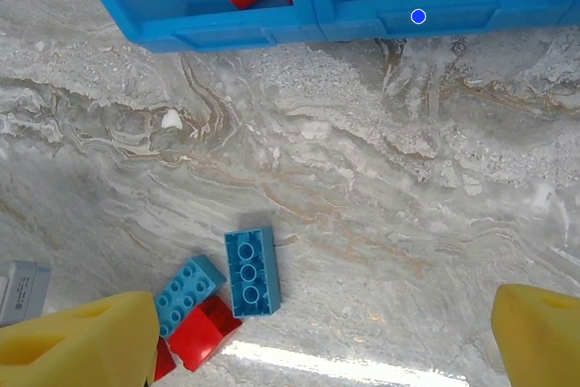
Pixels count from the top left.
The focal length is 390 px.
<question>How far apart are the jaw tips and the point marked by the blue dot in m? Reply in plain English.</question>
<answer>The straight-line distance between the gripper tips and the point marked by the blue dot is 0.210 m.</answer>
